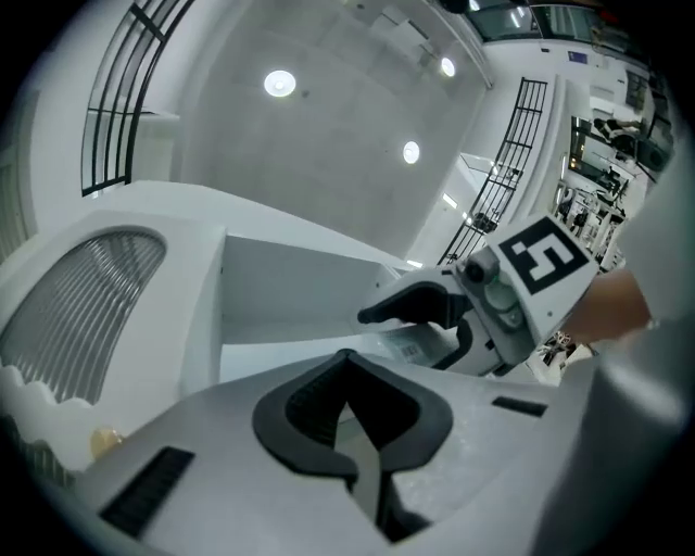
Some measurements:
The depth of the spot at pixel (306, 139) is 9 ft.
Comparing the box located at (418, 344) with the spot at pixel (378, 192), the nearer to the camera is the box located at (418, 344).
The spot at pixel (314, 149) sits 10 ft from the camera.
The distance separating the spot at pixel (411, 131) and the box located at (418, 344) is roughly 16 ft.
